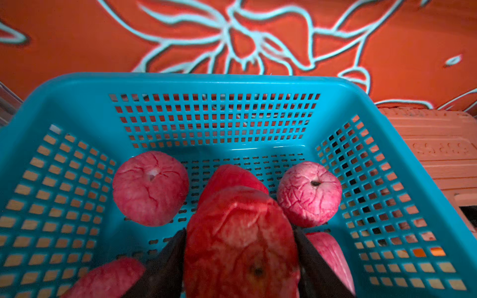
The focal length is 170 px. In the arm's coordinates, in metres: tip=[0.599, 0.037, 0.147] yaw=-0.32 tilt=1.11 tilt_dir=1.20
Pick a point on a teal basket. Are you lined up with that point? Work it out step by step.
Teal basket: at (262, 123)
Spot straight below the gripper: (241, 238)
Error right in the picture ~ 0.037 m
Error up in the picture ~ 0.146 m
Picture right, in the arm's axes = (cos(yaw), sin(yaw)) = (cos(-0.32), sin(-0.32)) = (0.949, -0.315)
Picture up, in the arm's axes = (-sin(yaw), cos(yaw)) = (0.315, 0.949)
Move = error right * picture right + error up * picture up = 0.037 * (0.949, -0.315) + 0.146 * (0.315, 0.949) = (0.081, 0.127) m
Goal = tip + move = (0.599, 0.037) + (0.081, 0.127) = (0.680, 0.164) m
Length of the move = sqrt(0.081**2 + 0.127**2) = 0.151 m
Lined up (within 0.02 m)? 0.151 >= 0.02, so no
